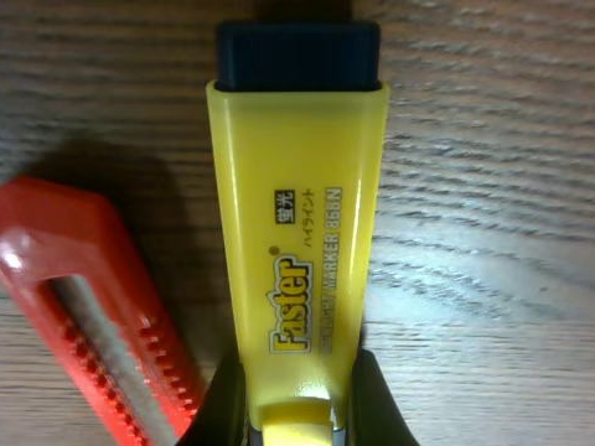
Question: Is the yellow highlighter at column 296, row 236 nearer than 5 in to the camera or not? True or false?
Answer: True

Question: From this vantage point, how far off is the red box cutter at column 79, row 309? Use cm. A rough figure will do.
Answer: About 9 cm

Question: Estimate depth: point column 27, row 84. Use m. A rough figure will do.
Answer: About 0.06 m

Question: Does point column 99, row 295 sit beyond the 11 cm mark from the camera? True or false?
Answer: False

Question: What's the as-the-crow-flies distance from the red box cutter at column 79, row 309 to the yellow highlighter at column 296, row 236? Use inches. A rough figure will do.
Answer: About 2 in

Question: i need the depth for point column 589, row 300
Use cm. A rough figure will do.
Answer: About 9 cm

